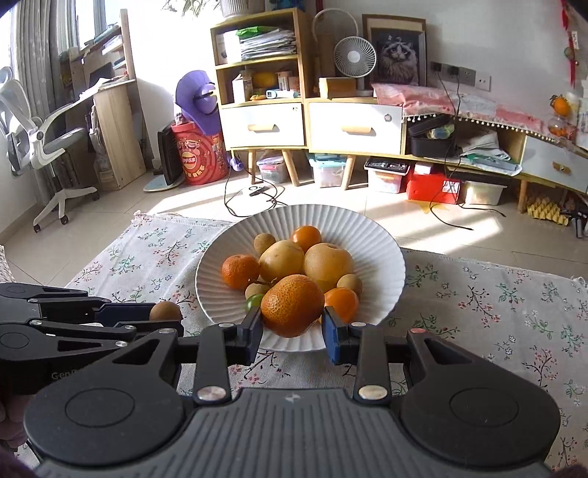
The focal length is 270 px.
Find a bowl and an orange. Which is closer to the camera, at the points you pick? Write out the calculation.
Bowl: pixel (375, 235), depth ≈ 29.4 cm
Orange: pixel (293, 305), depth ≈ 13.0 cm
Compare the depths: 13.0 < 29.4
Answer: orange
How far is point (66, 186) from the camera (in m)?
1.413
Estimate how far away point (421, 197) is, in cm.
104.3
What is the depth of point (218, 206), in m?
1.150
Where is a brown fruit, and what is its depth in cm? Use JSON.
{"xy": [165, 311], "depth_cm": 18.1}
